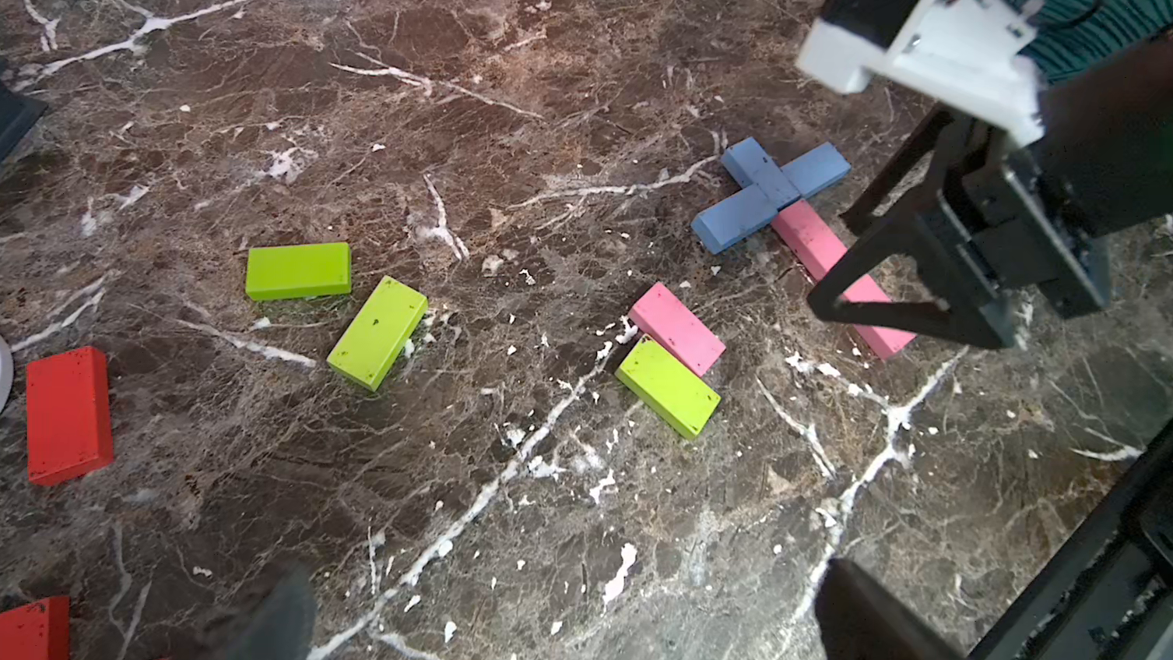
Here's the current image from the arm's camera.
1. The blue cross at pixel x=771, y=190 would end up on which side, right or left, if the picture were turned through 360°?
right
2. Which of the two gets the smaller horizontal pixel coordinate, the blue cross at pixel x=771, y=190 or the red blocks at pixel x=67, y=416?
the red blocks
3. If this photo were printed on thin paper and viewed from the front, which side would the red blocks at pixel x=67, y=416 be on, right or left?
left
